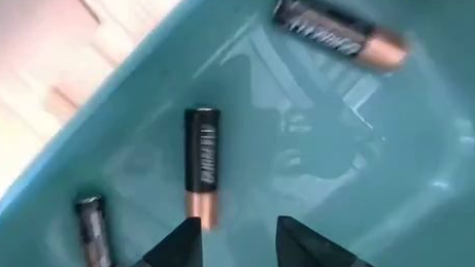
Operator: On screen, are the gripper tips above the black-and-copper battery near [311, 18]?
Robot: no
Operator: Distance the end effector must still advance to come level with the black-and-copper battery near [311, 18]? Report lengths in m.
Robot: approx. 0.032 m
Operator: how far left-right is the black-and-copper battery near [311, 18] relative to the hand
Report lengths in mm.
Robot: right: 26 mm
